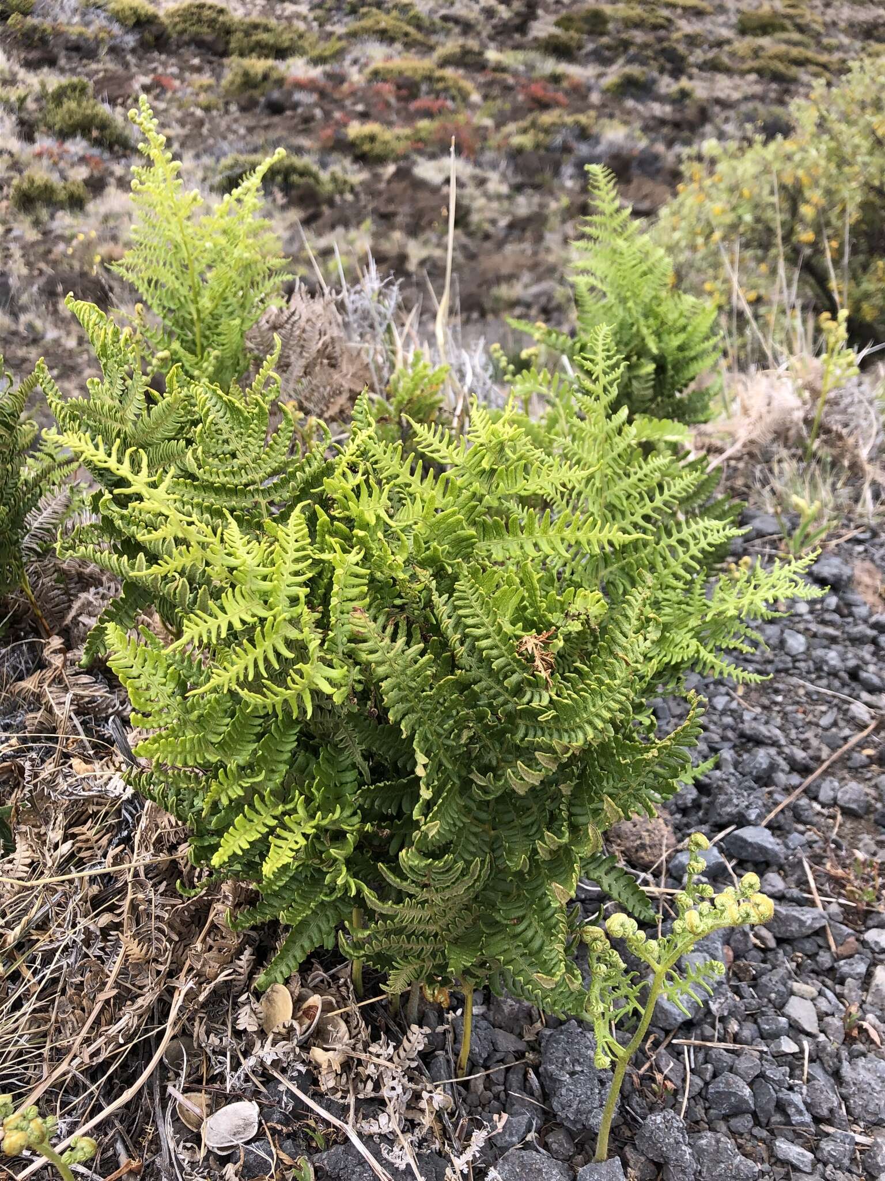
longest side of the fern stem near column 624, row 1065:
111mm.
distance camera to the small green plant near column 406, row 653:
593mm.
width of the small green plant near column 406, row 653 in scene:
403mm.
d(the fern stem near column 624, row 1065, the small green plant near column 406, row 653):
253mm.
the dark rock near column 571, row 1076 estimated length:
65mm.
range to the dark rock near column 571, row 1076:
701mm.
